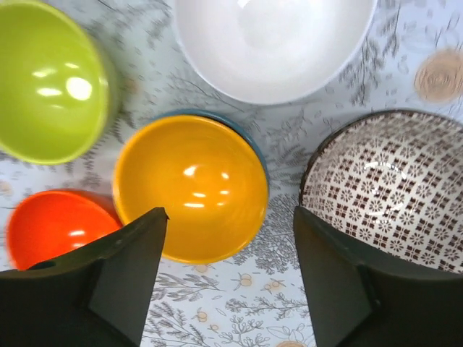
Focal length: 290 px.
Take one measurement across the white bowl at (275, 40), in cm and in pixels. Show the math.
True size ≈ 10.1 cm
Opposite edges: (183, 52), (355, 52)
Apparent size = 355 - 183 = 172 px
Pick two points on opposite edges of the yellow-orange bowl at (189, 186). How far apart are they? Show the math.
True size ≈ 11.0 cm
Opposite edges: (134, 134), (255, 237)
Apparent size = sqrt((255 - 134)^2 + (237 - 134)^2) = 159 px
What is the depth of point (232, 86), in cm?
18.5
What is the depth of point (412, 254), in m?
0.201
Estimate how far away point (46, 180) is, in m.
0.283
